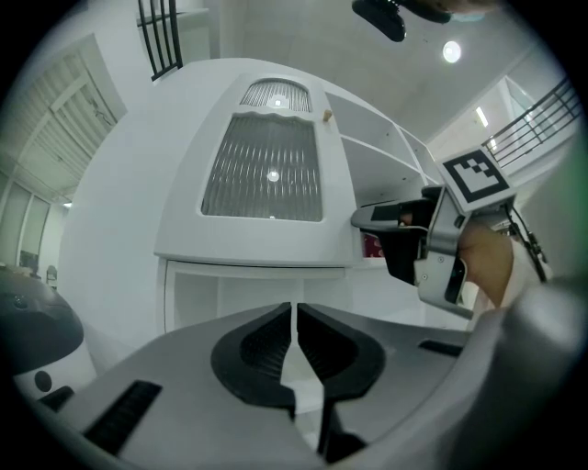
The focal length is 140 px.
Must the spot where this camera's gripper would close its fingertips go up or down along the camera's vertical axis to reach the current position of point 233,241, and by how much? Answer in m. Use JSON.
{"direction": "up", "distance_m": 0.044}

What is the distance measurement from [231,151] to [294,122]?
0.165 meters

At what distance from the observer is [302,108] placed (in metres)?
0.285

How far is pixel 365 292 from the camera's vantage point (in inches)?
19.17

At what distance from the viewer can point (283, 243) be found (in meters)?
0.183

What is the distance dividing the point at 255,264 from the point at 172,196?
0.530 ft

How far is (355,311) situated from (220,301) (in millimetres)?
464

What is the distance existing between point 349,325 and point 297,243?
0.130m

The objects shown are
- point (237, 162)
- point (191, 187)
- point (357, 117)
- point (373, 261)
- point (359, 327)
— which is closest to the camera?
point (359, 327)

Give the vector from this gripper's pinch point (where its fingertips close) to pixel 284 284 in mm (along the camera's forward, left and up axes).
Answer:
(306, 36, -101)

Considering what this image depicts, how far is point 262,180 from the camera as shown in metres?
0.213

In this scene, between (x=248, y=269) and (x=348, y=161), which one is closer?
(x=248, y=269)

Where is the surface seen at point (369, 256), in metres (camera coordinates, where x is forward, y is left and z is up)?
(0.458, -0.274, -0.080)

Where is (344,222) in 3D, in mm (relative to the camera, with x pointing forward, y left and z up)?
(213, -82, 19)

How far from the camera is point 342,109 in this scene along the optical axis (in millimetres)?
461

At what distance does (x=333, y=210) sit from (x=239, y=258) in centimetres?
15.5

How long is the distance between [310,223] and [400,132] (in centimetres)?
71.4

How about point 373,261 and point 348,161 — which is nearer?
point 373,261

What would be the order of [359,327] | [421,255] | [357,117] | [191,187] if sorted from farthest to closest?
1. [357,117]
2. [191,187]
3. [421,255]
4. [359,327]

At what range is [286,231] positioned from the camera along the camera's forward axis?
0.617ft

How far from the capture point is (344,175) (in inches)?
9.47

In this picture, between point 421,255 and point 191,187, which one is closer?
point 421,255

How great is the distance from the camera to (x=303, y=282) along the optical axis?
1.405ft

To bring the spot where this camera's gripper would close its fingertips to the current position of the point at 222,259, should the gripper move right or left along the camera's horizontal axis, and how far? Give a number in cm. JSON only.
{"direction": "left", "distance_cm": 9.6}

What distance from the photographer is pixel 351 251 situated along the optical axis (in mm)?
203

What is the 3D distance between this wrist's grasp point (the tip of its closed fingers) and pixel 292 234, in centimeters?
9.6

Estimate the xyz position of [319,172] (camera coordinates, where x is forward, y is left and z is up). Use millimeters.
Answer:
(236, -47, 113)
